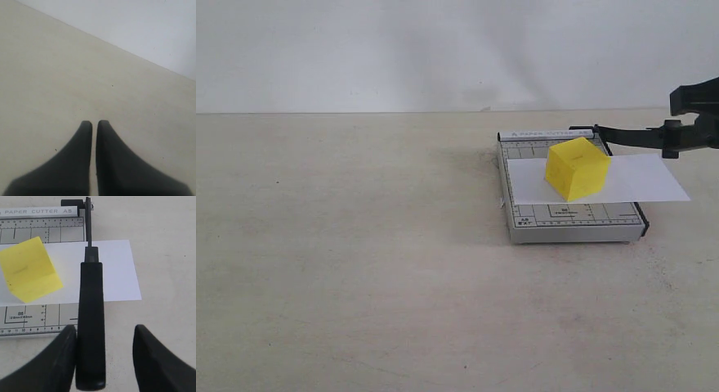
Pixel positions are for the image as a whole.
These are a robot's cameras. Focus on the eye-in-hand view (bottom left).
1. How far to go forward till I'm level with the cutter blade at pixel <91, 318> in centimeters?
1.1 centimetres
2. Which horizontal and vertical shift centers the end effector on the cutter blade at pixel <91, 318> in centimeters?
left: 0.9 centimetres / up: 0.7 centimetres
